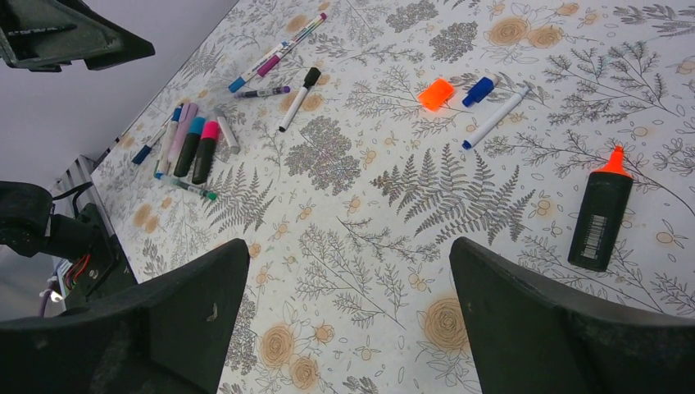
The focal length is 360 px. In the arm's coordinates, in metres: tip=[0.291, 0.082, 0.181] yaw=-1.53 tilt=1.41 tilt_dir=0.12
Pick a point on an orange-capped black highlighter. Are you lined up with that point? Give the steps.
Orange-capped black highlighter: at (609, 185)
Spot straight below the gripper: (449, 319)
Gap right in the image ~ 0.133 m
Gap up in the image ~ 0.081 m
Image right, in the arm's axes = (cos(yaw), sin(yaw)) = (cos(-1.53), sin(-1.53)) = (0.041, -0.999)
Image up, in the arm's axes = (-sin(yaw), cos(yaw)) = (0.999, 0.041)
Move = gap right * image right + gap up * image up = 0.133 * (0.041, -0.999) + 0.081 * (0.999, 0.041) = (0.086, -0.130) m
Target = tip + move = (0.291, 0.082) + (0.086, -0.130) = (0.377, -0.048) m
Distance to move = sqrt(0.086**2 + (-0.130)**2) = 0.156 m
Lined up (within 0.02 m)? 0.156 >= 0.02, so no
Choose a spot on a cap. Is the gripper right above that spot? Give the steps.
Cap: at (438, 93)
Spot straight below the gripper: (449, 319)
Gap right in the image ~ 0.021 m (as if seen from straight overhead; perspective puts the point's pixel left of the landing spot)
Gap up in the image ~ 0.228 m
Image right, in the arm's axes = (cos(yaw), sin(yaw)) = (cos(-1.53), sin(-1.53)) = (0.041, -0.999)
Image up, in the arm's axes = (-sin(yaw), cos(yaw)) = (0.999, 0.041)
Move = gap right * image right + gap up * image up = 0.021 * (0.041, -0.999) + 0.228 * (0.999, 0.041) = (0.229, -0.012) m
Target = tip + move = (0.291, 0.082) + (0.229, -0.012) = (0.520, 0.070) m
Distance to move = sqrt(0.229**2 + (-0.012)**2) = 0.229 m
Lined up (within 0.02 m)? 0.229 >= 0.02, so no
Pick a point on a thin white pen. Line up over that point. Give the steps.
Thin white pen: at (502, 111)
Spot straight below the gripper: (449, 319)
Gap right in the image ~ 0.077 m
Gap up in the image ~ 0.181 m
Image right, in the arm's axes = (cos(yaw), sin(yaw)) = (cos(-1.53), sin(-1.53)) = (0.041, -0.999)
Image up, in the arm's axes = (-sin(yaw), cos(yaw)) = (0.999, 0.041)
Move = gap right * image right + gap up * image up = 0.077 * (0.041, -0.999) + 0.181 * (0.999, 0.041) = (0.184, -0.070) m
Target = tip + move = (0.291, 0.082) + (0.184, -0.070) = (0.475, 0.012) m
Distance to move = sqrt(0.184**2 + (-0.070)**2) = 0.197 m
Lined up already (within 0.02 m)? 0.197 >= 0.02, so no
